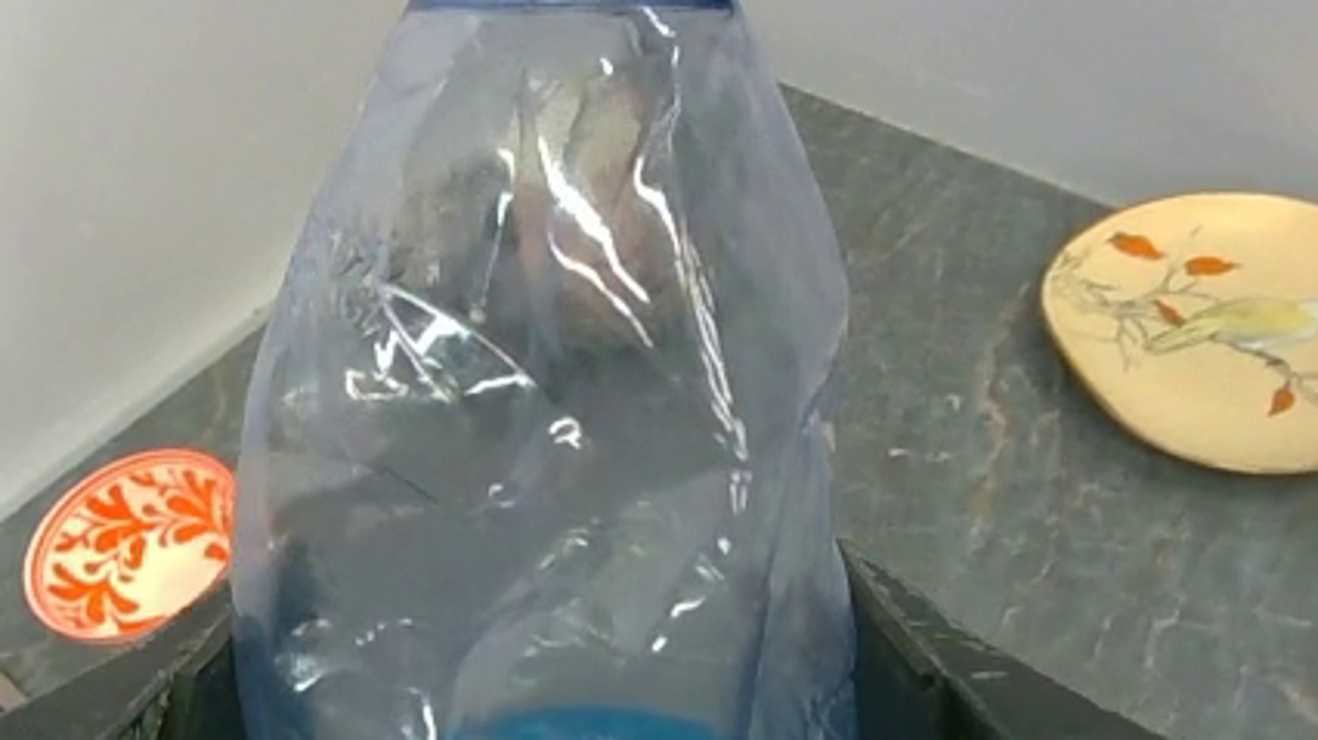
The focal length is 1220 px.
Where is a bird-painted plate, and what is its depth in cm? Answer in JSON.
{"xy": [1254, 326], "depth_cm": 64.1}
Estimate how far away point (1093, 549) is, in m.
0.58
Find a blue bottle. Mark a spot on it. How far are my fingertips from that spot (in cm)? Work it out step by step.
Where the fingertips would meet: at (567, 574), depth ~ 14.9 cm
Blue bottle: at (564, 450), depth ~ 9.3 cm
Forward = object depth - fingertip depth = 9.3 - 14.9 = -5.6 cm
Right of the fingertips ~ 0.0 cm
Down from the fingertips ~ -1.6 cm
Total distance = sqrt(forward**2 + right**2 + down**2) = sqrt((-5.6)**2 + 0.0**2 + (-1.6)**2) = 5.8 cm
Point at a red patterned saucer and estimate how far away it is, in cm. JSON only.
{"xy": [131, 543], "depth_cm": 64.4}
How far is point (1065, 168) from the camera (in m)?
0.77
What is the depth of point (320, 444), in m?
0.10
